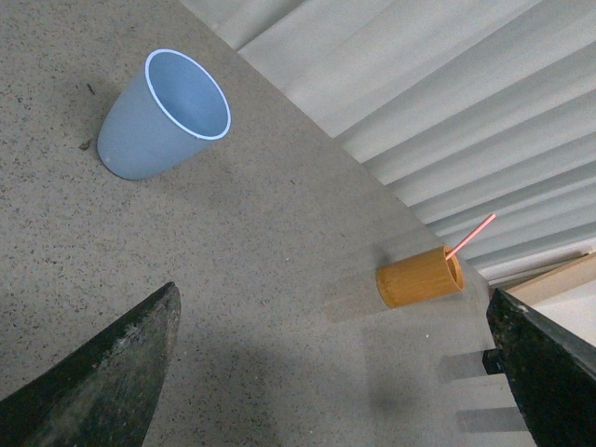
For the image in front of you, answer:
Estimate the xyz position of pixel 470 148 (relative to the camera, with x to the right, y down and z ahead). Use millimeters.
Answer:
(362, -168, 770)

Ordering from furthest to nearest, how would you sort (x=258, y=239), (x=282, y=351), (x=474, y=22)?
(x=474, y=22) → (x=258, y=239) → (x=282, y=351)

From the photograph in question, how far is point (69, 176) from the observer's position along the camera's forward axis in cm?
29.6

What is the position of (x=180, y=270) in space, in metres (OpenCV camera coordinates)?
(-0.109, 0.039, 0.347)

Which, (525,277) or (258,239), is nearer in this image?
(258,239)

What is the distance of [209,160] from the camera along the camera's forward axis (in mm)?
435

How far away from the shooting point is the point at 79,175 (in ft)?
0.995

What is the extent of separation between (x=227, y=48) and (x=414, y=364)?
606mm

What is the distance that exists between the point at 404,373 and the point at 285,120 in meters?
0.462

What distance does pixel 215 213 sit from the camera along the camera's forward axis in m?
0.411

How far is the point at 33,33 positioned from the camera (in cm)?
31.6

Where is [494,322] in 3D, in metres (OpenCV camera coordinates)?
(0.052, 0.025, 0.098)

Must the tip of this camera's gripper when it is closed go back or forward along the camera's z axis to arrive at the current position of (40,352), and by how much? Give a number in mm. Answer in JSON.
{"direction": "forward", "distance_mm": 136}

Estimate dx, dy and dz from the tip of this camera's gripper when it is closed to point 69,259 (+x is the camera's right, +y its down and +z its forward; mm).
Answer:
(-179, 4, 171)

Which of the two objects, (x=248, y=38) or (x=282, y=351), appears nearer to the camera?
(x=282, y=351)

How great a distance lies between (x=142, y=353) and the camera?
0.079m

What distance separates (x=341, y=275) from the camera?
1.880 ft

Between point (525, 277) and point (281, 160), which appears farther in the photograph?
point (525, 277)

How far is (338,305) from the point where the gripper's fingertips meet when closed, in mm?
445

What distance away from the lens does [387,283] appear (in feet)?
2.089

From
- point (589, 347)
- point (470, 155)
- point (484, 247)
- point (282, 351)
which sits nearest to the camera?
point (589, 347)

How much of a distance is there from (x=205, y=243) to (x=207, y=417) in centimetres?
16.2

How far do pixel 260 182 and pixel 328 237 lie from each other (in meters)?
0.150

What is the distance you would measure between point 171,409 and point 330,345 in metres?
0.240

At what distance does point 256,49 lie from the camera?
570 millimetres

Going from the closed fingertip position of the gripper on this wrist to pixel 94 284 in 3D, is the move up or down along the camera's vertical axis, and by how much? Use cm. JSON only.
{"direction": "down", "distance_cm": 2.4}

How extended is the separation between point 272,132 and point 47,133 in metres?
0.331
